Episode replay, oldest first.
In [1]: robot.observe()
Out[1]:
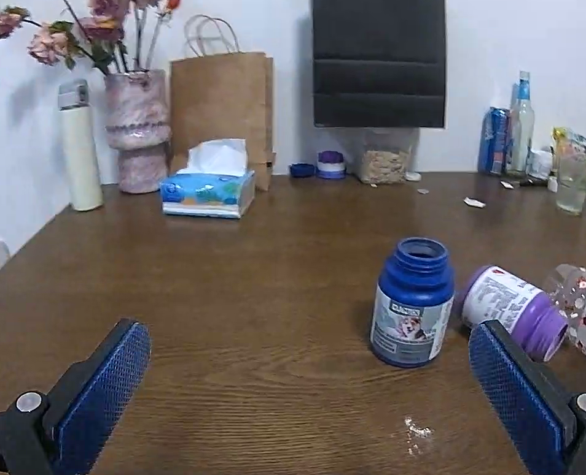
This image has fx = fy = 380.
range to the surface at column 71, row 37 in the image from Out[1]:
0.52 meters
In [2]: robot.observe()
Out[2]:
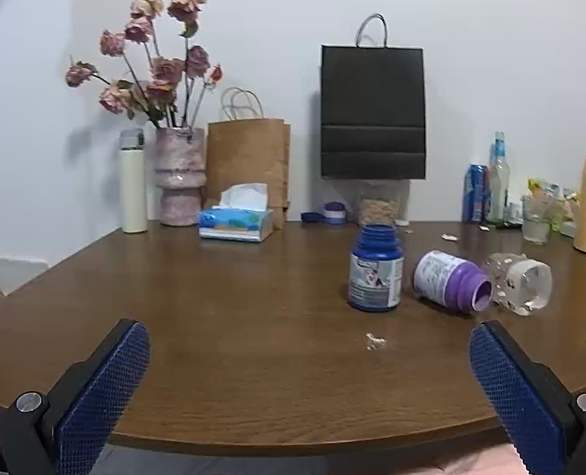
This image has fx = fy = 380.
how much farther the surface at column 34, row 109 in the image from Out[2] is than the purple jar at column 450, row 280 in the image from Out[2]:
0.49 meters
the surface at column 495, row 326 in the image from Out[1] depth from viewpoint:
0.10 meters
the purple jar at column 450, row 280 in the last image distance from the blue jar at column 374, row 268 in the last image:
0.09 meters
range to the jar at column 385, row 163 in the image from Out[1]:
0.72 meters
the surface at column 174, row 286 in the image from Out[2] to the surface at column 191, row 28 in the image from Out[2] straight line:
0.51 meters
